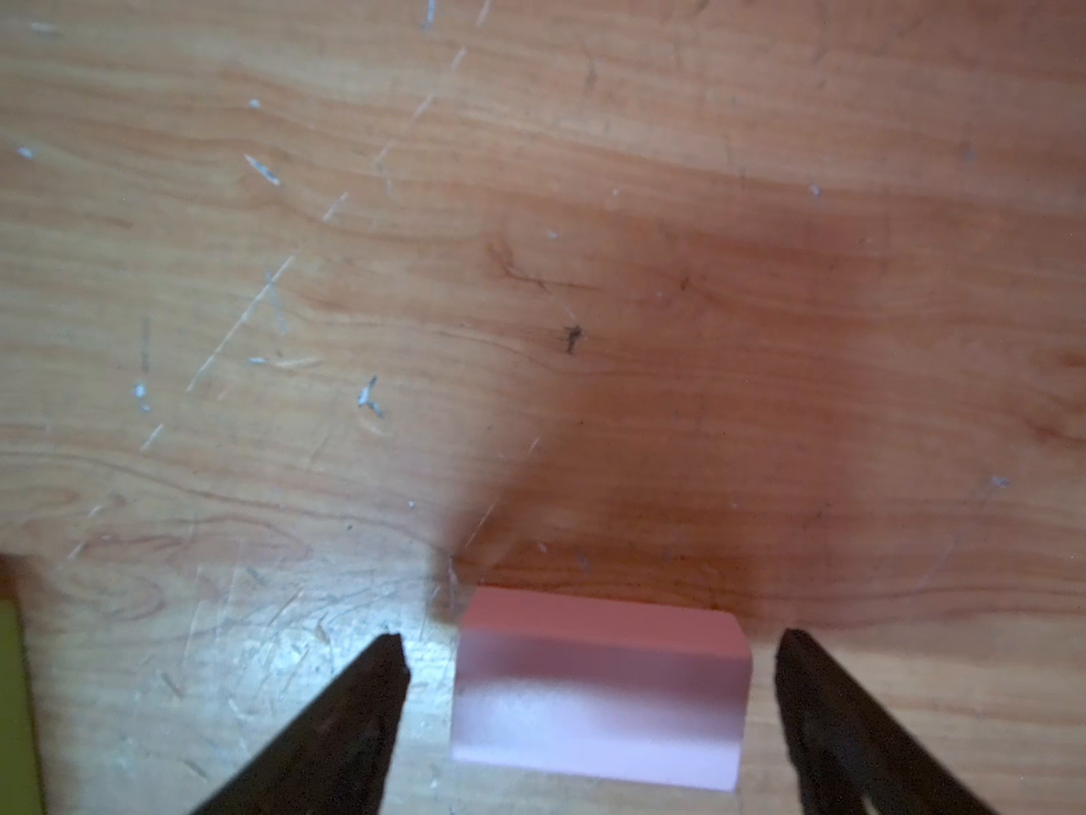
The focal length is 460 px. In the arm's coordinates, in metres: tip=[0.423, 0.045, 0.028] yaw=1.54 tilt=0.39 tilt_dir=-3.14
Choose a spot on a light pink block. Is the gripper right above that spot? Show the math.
Light pink block: pixel (598, 697)
Where the gripper would land: (596, 660)
Offset right in the image ≈ 0.001 m
Offset up in the image ≈ -0.001 m
Image right, in the arm's axes = (cos(yaw), sin(yaw)) = (cos(1.54), sin(1.54)) = (0.031, 1.000)
Image up, in the arm's axes = (-sin(yaw), cos(yaw)) = (-1.000, 0.031)
Move = offset right × image right + offset up × image up = 0.001 × (0.031, 1.000) + (-0.001) × (-1.000, 0.031) = (0.001, 0.001) m
Target = tip + move = (0.423, 0.045) + (0.001, 0.001) = (0.424, 0.046) m
Length of the move = √(0.001² + 0.001²) = 0.001 m
Lined up (within 0.02 m)? 0.001 < 0.02, so yes
